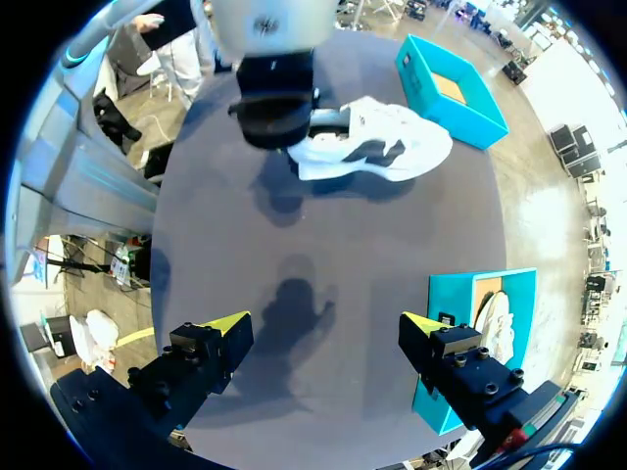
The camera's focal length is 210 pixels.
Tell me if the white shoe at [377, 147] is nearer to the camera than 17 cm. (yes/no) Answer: no
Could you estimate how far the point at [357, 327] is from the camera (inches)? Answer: 15.4 in
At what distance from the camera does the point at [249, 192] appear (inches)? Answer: 15.6 in
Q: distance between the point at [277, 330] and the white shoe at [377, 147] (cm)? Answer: 36.9 cm
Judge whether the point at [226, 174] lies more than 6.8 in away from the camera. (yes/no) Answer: yes
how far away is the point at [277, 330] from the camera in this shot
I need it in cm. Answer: 37.0 cm
